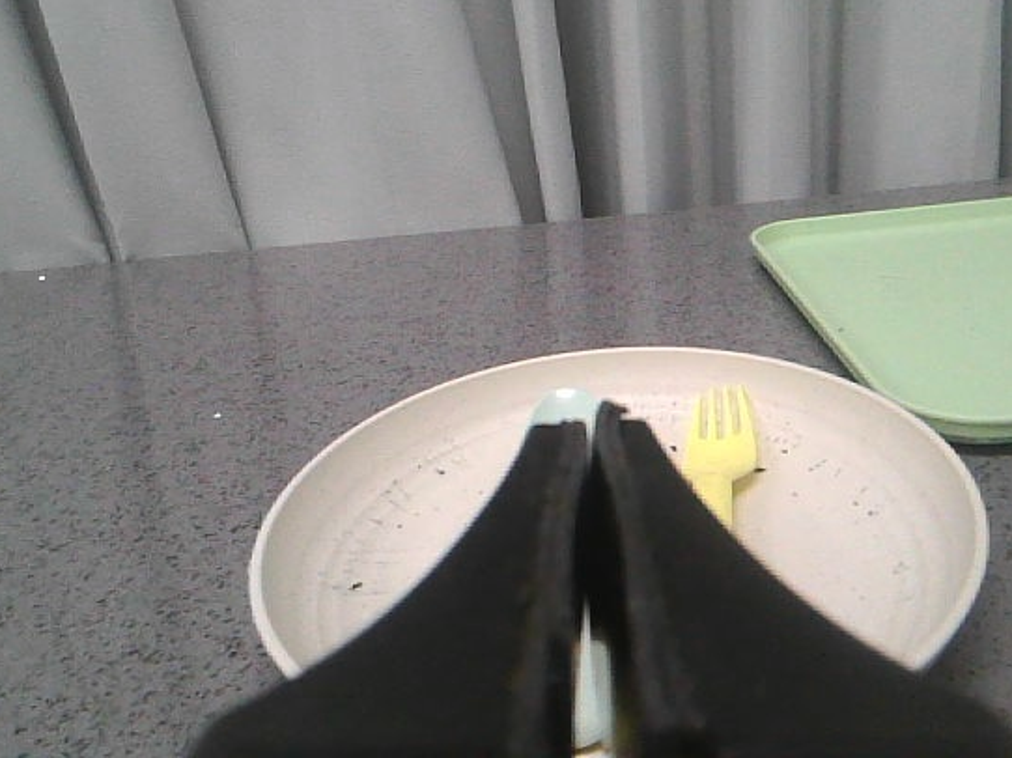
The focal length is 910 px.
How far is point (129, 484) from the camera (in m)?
0.34
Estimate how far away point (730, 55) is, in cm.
63.6
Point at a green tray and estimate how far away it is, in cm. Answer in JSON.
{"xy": [997, 301], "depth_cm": 43.6}
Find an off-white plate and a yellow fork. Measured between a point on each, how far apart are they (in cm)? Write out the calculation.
Off-white plate: at (863, 521), depth ≈ 27.7 cm
Yellow fork: at (721, 435), depth ≈ 32.1 cm
Gap across the image ≈ 4.0 cm
Depth gap = 32.1 - 27.7 = 4.4 cm
Straight-line distance = sqrt(gap across the image^2 + depth gap^2) = sqrt(4.0^2 + 4.4^2) = 5.9 cm
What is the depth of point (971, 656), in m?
0.23
